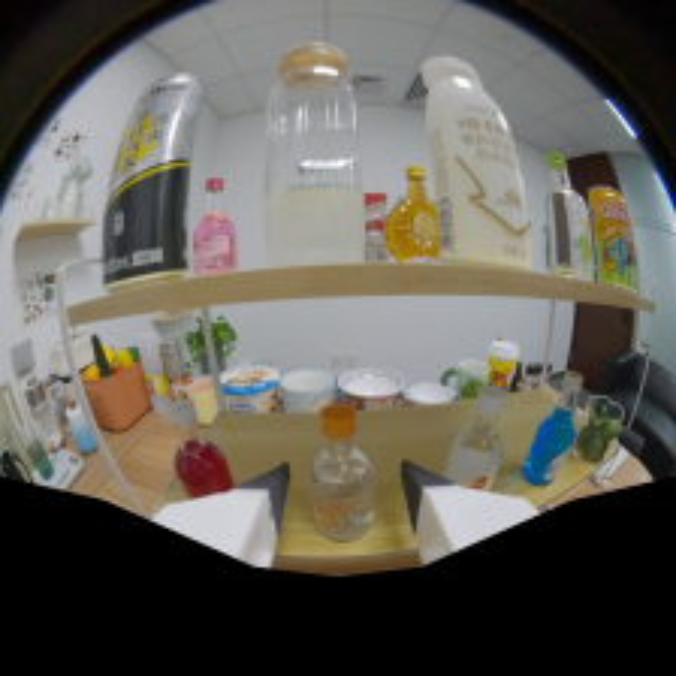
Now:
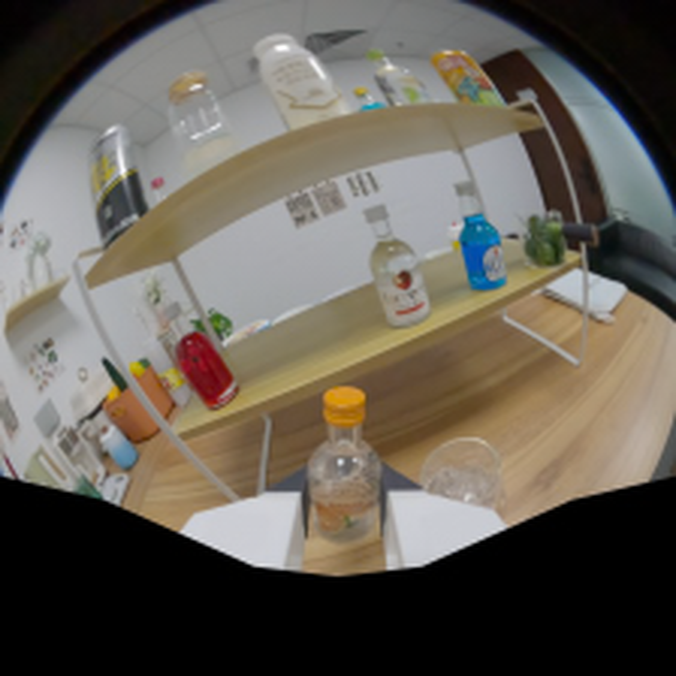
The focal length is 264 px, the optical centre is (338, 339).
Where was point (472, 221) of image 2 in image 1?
[562, 420]
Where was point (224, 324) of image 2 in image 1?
[229, 336]
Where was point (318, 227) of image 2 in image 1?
hidden
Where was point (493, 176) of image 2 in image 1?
hidden
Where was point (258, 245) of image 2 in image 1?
hidden
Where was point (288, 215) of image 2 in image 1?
hidden
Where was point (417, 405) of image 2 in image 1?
hidden
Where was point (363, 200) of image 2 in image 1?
hidden
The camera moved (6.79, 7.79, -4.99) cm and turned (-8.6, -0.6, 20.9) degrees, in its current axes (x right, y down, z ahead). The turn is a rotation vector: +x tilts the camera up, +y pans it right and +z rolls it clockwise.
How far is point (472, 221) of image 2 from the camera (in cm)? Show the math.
Same point in image 1: (562, 420)
Lens distortion: too large to triangulate
Depth by eye ≈ 19.0 cm
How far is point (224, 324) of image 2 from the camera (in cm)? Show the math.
Same point in image 1: (229, 336)
Lens distortion: too large to triangulate
Depth by eye ≈ 136.9 cm
